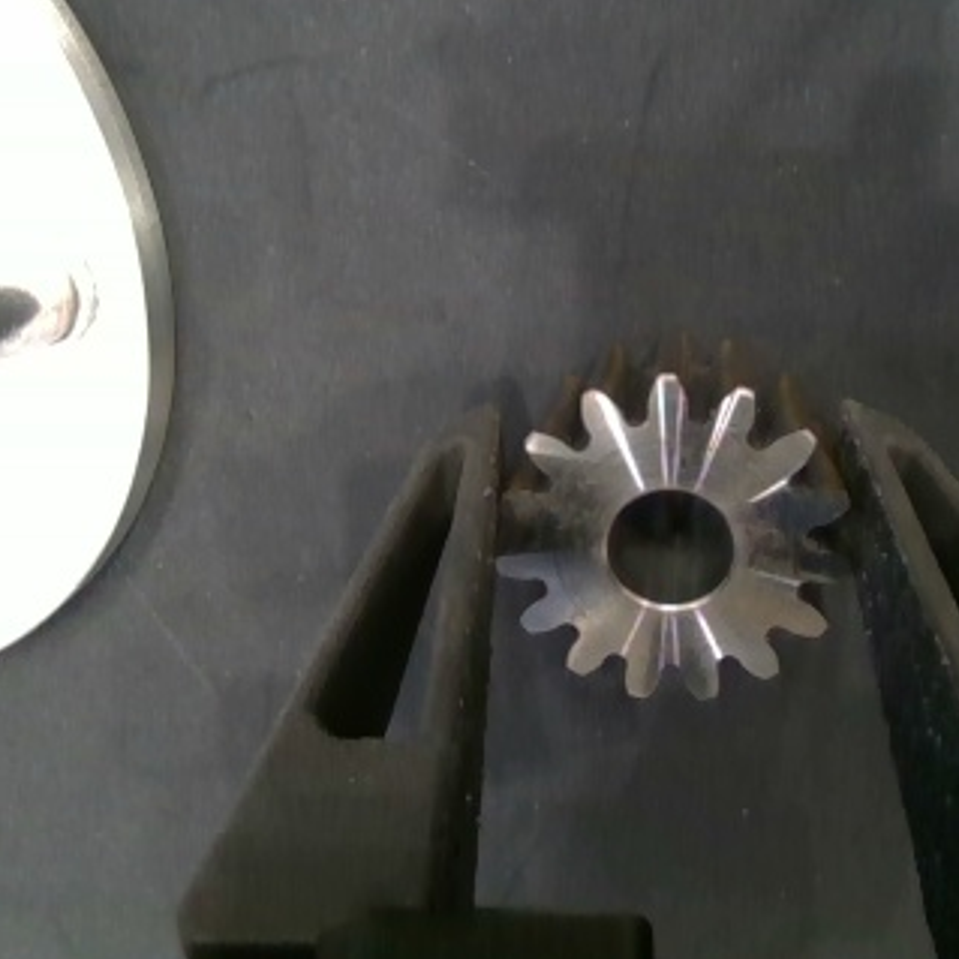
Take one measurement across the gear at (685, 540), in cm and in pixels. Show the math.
Physical span ≈ 3.4 cm
Edges: (531, 511), (808, 564)
Span in the image = √((808 - 531)² + (564 - 511)²) = 282 px
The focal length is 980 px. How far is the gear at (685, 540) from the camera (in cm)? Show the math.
Distance from the camera = focal length × physical span / span in the image = 980 × 3.4 / 282 = 11.8 cm
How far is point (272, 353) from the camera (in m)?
0.14
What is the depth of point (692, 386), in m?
0.12
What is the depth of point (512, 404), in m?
0.14
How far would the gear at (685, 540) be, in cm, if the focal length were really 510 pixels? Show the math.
Distance from the camera = focal length × physical span / span in the image = 510 × 3.4 / 282 = 6.1 cm
